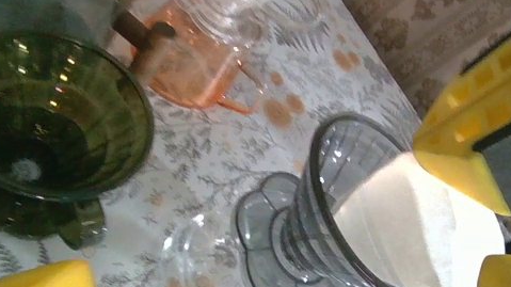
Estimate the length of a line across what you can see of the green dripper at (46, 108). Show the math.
Real size ≈ 12.2 cm
Endpoints: (21, 236), (61, 37)
Size in the image = √((61 - 21)² + (236 - 37)²) = 203 px
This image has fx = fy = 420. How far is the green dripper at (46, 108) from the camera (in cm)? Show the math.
Depth = focal length · real size / size in the image = 420 · 12.2 / 203 = 25.2 cm
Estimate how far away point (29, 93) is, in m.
0.25
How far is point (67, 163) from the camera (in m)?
0.27
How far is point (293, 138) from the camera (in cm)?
47.6
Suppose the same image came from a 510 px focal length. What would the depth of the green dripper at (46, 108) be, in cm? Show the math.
Depth = focal length · real size / size in the image = 510 · 12.2 / 203 = 30.7 cm
